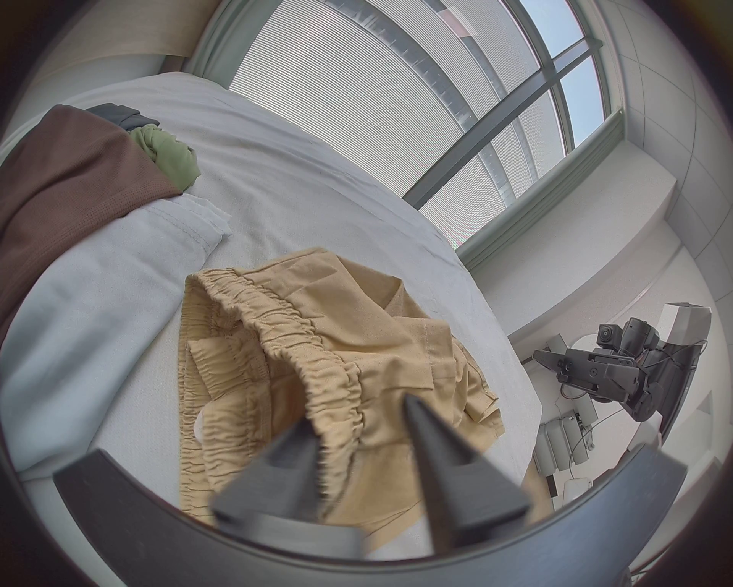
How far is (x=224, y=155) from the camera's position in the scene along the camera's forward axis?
0.814ft

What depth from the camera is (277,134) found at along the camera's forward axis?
475mm

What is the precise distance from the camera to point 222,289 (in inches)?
3.65

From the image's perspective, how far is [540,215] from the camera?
4.802 feet

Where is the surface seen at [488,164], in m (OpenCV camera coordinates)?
(0.917, -0.977, 1.185)

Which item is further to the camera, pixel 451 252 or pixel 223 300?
pixel 451 252

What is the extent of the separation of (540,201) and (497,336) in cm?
155.7

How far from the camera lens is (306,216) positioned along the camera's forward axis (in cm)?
30.8

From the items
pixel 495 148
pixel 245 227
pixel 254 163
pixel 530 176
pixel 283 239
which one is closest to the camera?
pixel 245 227

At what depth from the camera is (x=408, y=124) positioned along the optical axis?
979 millimetres

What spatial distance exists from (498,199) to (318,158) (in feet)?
5.366

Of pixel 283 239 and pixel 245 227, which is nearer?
pixel 245 227

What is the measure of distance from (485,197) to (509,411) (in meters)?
1.641

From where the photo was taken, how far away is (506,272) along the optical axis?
1711 millimetres

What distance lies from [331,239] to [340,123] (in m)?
1.045

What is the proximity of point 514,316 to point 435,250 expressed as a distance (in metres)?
1.401

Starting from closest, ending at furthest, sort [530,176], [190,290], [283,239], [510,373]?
[190,290] → [283,239] → [510,373] → [530,176]

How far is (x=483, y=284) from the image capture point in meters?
1.867

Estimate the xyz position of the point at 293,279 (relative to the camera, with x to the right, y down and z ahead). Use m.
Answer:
(-0.043, -0.008, 0.111)

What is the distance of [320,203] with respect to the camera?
1.209 ft

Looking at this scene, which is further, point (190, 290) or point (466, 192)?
point (466, 192)

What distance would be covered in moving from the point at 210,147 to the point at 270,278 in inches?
13.63

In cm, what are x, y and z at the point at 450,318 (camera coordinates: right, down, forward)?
(20.6, 5.9, 46.1)
